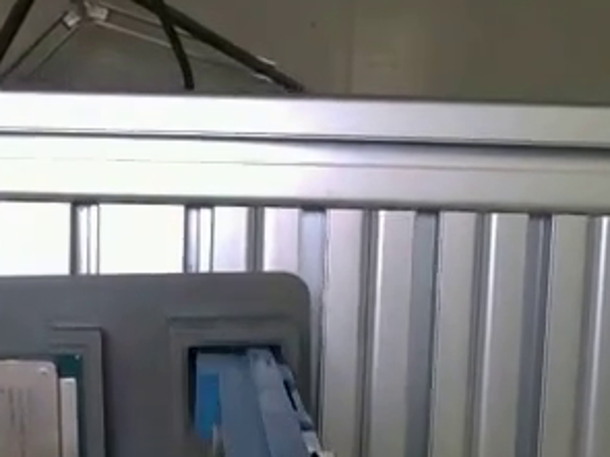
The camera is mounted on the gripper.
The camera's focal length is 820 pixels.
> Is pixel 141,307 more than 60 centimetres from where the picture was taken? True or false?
False
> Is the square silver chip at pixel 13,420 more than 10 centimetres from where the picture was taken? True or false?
True
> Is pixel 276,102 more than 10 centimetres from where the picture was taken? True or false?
True
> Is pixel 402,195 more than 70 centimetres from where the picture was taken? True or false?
False
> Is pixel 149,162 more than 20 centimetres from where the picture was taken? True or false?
True
